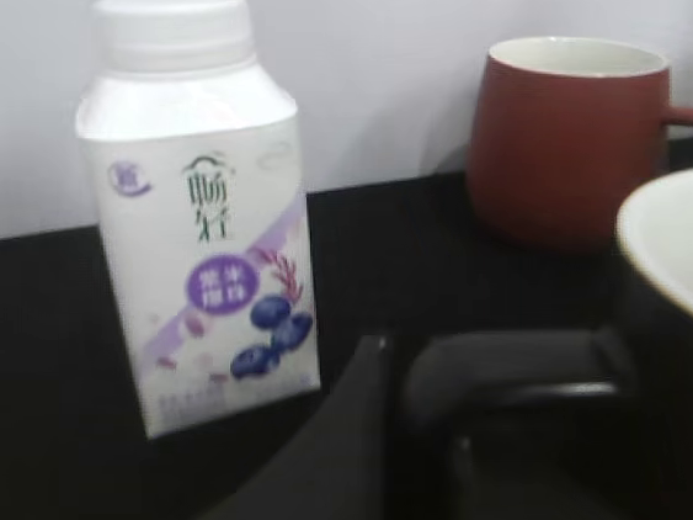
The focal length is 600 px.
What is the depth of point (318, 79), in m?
0.311
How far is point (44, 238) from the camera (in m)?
0.284
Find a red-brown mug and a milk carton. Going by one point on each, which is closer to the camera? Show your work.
Red-brown mug: pixel (571, 139), depth: about 24.9 cm
Milk carton: pixel (198, 211), depth: about 15.8 cm
Depths: 15.8 < 24.9
Closer to the camera: milk carton
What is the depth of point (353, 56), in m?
0.313
